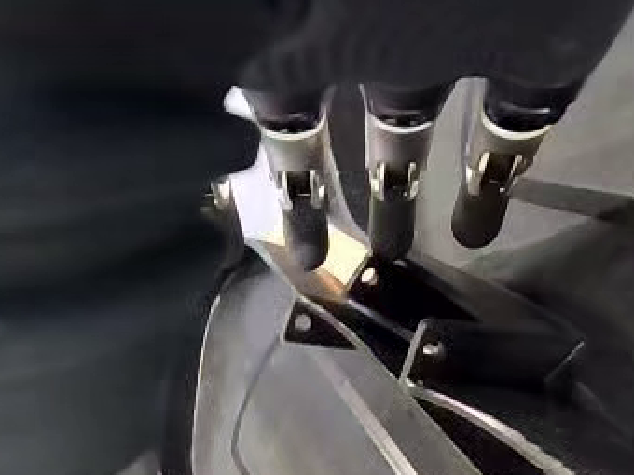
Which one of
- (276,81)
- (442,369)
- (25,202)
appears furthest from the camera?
(442,369)

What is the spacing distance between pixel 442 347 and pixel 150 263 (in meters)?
0.080

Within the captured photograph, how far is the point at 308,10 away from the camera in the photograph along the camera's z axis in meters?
0.066

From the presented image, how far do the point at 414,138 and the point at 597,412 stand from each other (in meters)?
0.079

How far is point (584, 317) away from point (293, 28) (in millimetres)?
114

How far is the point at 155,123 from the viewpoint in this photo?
0.058 metres

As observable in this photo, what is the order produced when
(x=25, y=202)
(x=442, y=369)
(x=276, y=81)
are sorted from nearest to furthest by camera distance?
(x=25, y=202) < (x=276, y=81) < (x=442, y=369)

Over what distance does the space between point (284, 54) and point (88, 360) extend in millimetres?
40

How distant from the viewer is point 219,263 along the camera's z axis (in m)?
0.071

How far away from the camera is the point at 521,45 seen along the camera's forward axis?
78 mm

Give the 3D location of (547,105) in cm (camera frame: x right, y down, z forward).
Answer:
(4.0, -2.3, 10.6)

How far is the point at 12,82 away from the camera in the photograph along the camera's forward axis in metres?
0.050

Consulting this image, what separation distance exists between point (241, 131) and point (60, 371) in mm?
31

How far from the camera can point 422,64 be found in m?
0.079

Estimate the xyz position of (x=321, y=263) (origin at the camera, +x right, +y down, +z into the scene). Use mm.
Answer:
(1, 8, 167)

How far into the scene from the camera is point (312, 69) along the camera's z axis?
0.078 meters

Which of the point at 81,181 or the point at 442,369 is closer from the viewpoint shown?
the point at 81,181

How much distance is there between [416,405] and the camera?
117 mm

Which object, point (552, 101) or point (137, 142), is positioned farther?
point (552, 101)

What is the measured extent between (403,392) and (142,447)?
64 mm

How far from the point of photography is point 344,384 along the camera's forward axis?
127 millimetres

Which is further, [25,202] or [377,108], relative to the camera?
[377,108]

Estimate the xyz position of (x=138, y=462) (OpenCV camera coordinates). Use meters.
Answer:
(-0.022, 0.028, 0.072)
